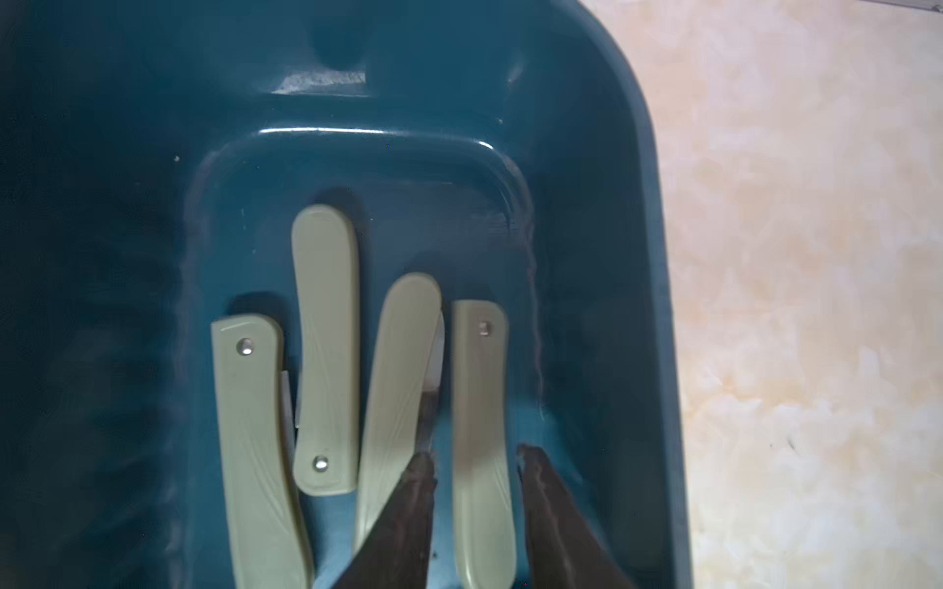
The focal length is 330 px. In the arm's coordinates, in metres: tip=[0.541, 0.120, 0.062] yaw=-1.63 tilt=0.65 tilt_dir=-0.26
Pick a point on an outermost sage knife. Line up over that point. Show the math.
Outermost sage knife: pixel (480, 366)
Going straight down, the gripper lands at: (461, 449)
Offset right in the picture ≈ 0.007 m
Offset up in the picture ≈ 0.028 m
Picture right, in the arm's axes = (cos(yaw), sin(yaw)) = (cos(-1.63), sin(-1.63)) = (-0.059, -0.998)
Picture up, in the arm's axes = (-sin(yaw), cos(yaw)) = (0.998, -0.059)
Move = offset right × picture right + offset up × picture up = 0.007 × (-0.059, -0.998) + 0.028 × (0.998, -0.059) = (0.028, -0.009) m
Goal = tip + move = (0.541, 0.120) + (0.028, -0.009) = (0.569, 0.111) m
Length of the move = √(0.028² + (-0.009)²) = 0.029 m
Lined up already (within 0.02 m)? 0.029 ≥ 0.02, so no
